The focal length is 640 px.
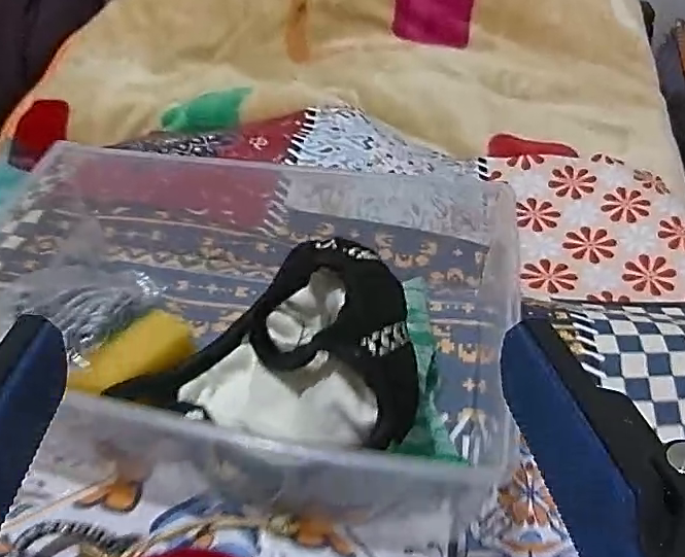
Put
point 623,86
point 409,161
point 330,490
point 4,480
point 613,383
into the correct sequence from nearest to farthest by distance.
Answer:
point 4,480
point 330,490
point 613,383
point 409,161
point 623,86

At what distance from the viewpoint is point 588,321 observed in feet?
1.100

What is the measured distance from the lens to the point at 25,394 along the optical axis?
0.092 meters

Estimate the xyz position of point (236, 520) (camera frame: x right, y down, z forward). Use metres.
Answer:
(-0.043, 0.106, 0.261)

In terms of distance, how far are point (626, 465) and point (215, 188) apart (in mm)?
333

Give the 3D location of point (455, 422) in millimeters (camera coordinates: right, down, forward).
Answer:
(53, 68, 291)

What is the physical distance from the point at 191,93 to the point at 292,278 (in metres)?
0.439

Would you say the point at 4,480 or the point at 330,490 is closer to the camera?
the point at 4,480

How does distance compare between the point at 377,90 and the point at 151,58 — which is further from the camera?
the point at 151,58

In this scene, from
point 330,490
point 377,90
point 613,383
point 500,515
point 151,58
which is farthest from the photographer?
point 151,58

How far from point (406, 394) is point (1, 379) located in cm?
15.4

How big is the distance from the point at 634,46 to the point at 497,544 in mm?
586

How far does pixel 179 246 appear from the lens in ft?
1.262

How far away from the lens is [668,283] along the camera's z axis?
16.04 inches

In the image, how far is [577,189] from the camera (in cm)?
49.4

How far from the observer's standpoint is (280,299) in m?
0.270

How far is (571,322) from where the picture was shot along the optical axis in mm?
334

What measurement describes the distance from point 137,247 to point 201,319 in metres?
0.077

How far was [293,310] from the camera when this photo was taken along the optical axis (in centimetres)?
27.5

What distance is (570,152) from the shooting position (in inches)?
20.60

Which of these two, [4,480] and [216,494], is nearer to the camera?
[4,480]

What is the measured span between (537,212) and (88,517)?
0.380 m

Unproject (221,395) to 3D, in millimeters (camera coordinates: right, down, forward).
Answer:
(-53, 53, 279)
